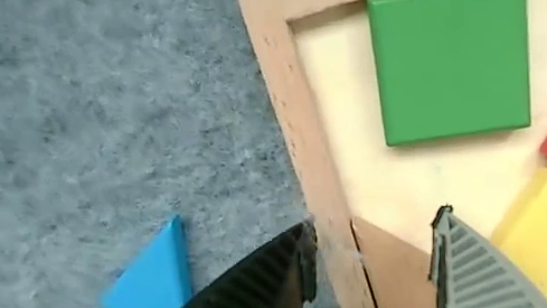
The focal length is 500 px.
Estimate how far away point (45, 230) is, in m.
0.147
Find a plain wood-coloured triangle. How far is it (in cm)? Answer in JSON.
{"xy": [394, 288], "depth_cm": 13.7}
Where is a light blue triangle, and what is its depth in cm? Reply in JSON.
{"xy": [154, 278], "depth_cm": 14.0}
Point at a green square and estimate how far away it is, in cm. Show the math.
Pixel: (450, 58)
Endpoints: (376, 69), (528, 49)
Span in the image = sqrt((528 - 376)**2 + (69 - 49)**2) = 153 px
True span ~ 3.5 cm
Distance = focal length * true span / span in the image = 500 * 3.5 / 153 = 11.4 cm
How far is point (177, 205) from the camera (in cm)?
14.3
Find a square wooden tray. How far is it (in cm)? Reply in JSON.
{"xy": [274, 76], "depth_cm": 12.2}
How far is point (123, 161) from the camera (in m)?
0.139
